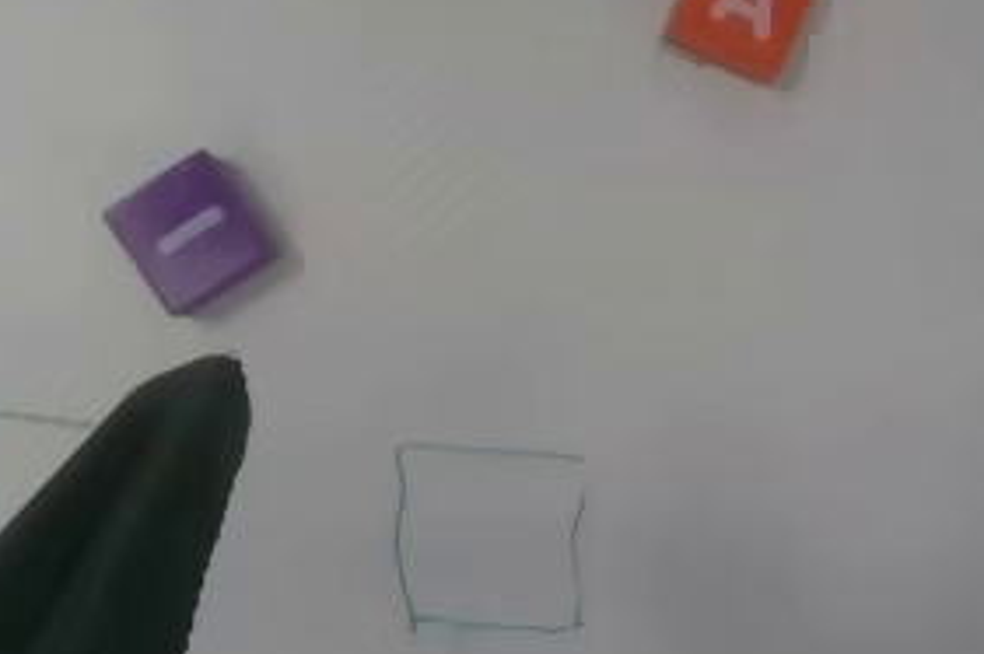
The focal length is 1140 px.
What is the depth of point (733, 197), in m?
0.298
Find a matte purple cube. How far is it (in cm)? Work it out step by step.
Location: (183, 225)
Endpoints: (157, 176), (233, 289)
Span in pixels = sqrt((233 - 157)^2 + (289 - 176)^2) = 136 px
Actual span ≈ 3.2 cm
Distance from the camera = focal length * actual span / span in pixels = 1140 * 3.2 / 136 = 26.8 cm
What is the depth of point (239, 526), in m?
0.297
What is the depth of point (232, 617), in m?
0.299
